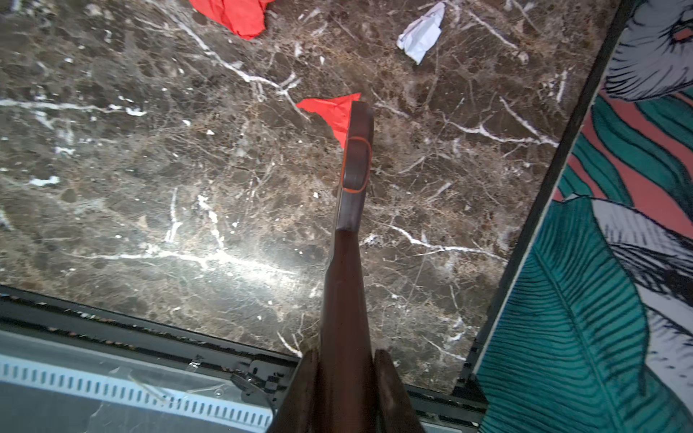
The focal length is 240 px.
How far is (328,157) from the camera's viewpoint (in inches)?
12.82

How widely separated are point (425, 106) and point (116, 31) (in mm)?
376

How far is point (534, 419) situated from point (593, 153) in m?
0.387

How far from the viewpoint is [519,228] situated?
37.3cm

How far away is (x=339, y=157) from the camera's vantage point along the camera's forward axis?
32.7 centimetres

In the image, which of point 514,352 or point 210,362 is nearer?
point 210,362

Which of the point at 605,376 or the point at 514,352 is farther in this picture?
the point at 514,352

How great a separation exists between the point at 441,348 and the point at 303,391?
39.2 cm

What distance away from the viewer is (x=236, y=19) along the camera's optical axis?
28.1cm

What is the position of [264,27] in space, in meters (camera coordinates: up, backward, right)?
(0.215, -0.281, -0.091)

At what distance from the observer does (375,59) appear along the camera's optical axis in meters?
0.311

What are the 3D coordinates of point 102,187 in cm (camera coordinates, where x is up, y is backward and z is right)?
(4.5, -30.2, -29.9)

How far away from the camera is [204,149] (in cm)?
30.7

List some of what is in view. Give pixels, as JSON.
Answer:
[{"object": "brown brush", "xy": [354, 169]}]

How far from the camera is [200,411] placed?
0.365 meters

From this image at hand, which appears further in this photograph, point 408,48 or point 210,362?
point 210,362

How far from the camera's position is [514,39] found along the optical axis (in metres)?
0.325

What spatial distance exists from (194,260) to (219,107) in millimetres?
190
